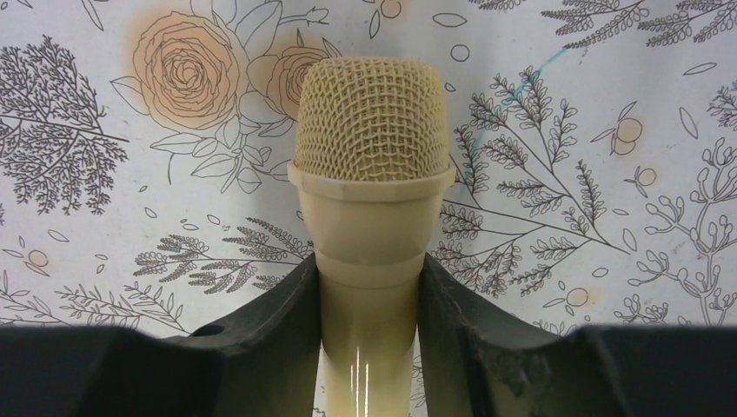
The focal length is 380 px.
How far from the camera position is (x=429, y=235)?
0.112 metres

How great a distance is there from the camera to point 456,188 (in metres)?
0.143

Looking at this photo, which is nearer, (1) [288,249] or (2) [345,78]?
(2) [345,78]

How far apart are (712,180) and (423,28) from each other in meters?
0.124

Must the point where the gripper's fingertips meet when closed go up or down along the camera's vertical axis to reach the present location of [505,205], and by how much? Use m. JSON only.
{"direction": "up", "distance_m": 0.021}

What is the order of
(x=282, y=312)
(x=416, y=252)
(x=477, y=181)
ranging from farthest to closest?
1. (x=477, y=181)
2. (x=416, y=252)
3. (x=282, y=312)

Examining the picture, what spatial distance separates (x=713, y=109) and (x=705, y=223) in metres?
0.045

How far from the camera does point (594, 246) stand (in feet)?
0.493

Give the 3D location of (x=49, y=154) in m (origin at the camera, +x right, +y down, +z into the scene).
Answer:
(-0.120, -0.022, 0.139)

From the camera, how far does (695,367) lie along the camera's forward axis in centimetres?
3.1

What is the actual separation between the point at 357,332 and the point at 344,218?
0.128 feet

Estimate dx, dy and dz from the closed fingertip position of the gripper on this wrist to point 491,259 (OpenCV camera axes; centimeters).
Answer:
(4.9, 0.0, 0.2)

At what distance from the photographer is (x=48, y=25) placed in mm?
126

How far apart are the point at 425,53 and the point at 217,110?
0.250ft

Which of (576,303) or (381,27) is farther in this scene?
(576,303)

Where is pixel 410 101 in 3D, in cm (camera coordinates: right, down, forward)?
(1.0, -2.8, 9.5)

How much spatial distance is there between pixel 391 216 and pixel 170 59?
98 mm

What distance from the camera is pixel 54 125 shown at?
0.136 metres

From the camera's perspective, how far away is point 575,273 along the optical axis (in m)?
0.154

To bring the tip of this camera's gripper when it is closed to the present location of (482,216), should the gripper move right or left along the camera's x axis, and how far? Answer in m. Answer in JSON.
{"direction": "right", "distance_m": 0.044}

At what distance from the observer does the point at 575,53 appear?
0.129 meters

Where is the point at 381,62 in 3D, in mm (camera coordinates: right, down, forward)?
(2, -38, 95)

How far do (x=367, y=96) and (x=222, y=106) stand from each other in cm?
6.7

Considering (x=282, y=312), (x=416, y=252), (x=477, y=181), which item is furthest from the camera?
(x=477, y=181)

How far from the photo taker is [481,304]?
9.0 cm

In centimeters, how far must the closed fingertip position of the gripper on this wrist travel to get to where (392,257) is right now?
4.4

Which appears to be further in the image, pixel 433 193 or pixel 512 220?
pixel 512 220
